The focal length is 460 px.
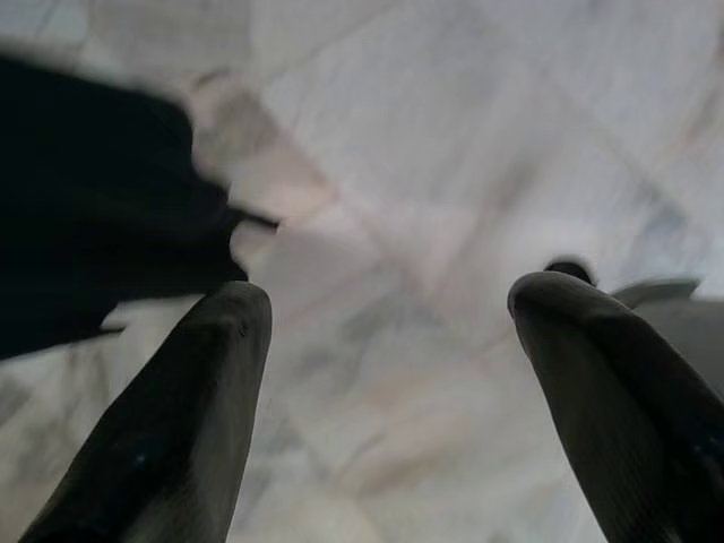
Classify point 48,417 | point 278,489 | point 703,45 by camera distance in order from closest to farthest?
point 703,45 < point 278,489 < point 48,417

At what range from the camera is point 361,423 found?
68.8 cm

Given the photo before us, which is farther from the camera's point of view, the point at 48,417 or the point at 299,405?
the point at 48,417

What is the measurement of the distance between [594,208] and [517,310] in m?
0.598

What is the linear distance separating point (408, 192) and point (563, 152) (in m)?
0.221

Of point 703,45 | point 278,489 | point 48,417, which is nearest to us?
point 703,45

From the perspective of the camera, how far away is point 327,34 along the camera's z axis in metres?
0.717

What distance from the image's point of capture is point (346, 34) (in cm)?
70.9

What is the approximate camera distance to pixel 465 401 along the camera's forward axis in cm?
65.4

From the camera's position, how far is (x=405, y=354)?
67.2 centimetres

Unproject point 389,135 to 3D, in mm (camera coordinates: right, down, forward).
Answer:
(35, -204, 686)

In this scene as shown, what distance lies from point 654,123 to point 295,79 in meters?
0.525

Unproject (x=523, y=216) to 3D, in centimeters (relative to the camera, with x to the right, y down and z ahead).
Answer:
(22.0, -7.6, 63.9)

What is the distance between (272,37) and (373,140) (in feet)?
0.838

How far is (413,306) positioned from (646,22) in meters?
0.502

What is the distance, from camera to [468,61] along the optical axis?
2.176 feet

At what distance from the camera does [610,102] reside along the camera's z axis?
0.622 meters

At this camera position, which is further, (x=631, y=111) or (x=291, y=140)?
(x=291, y=140)

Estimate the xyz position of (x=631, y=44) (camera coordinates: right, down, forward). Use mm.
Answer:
(363, -310, 620)

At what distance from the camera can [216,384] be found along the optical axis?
0.063 metres

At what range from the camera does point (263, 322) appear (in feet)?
0.300

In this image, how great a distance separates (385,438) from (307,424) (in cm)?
12.3
